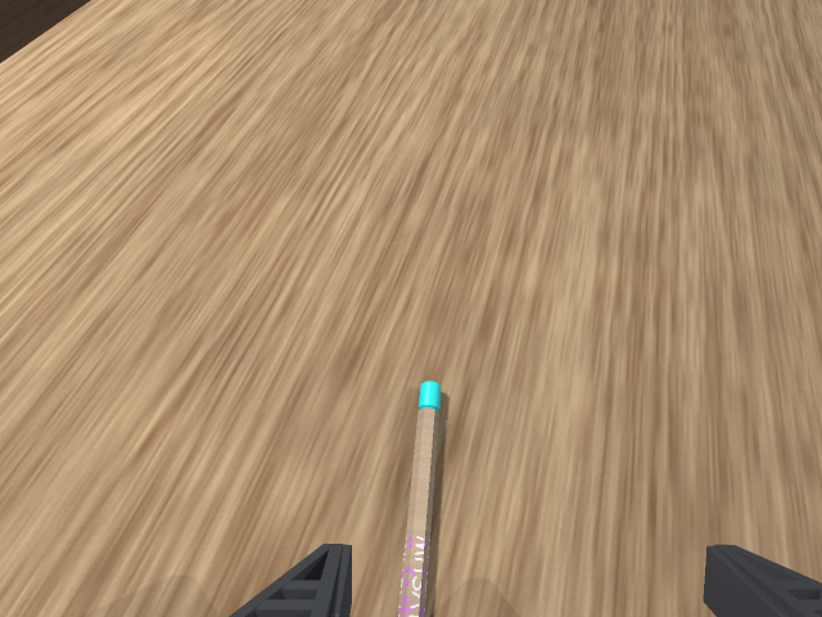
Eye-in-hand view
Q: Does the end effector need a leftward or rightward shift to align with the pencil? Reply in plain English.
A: Left, judging by the image.
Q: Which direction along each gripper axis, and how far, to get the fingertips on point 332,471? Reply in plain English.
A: About 4.9 centimeters left, 0.2 centimeters up and 5.1 centimeters forward.
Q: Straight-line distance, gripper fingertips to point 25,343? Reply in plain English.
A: Around 17.8 centimeters to point 25,343.
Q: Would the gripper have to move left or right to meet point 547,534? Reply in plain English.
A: Easy: right.
